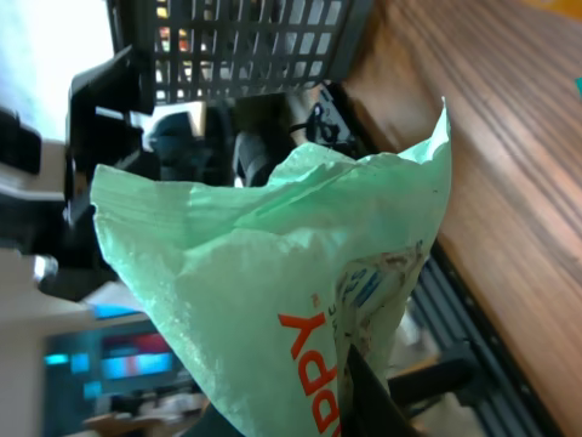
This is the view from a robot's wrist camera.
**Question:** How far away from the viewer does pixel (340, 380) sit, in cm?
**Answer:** 7.4 centimetres.

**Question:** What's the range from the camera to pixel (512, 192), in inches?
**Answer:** 11.7 inches.

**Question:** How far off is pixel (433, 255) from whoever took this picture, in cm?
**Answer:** 36.6 centimetres.

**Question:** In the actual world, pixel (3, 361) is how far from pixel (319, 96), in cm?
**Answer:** 367.2 centimetres.

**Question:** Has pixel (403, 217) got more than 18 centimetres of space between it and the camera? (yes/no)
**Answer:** No.

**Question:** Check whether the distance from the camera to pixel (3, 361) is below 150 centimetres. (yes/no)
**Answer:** No.

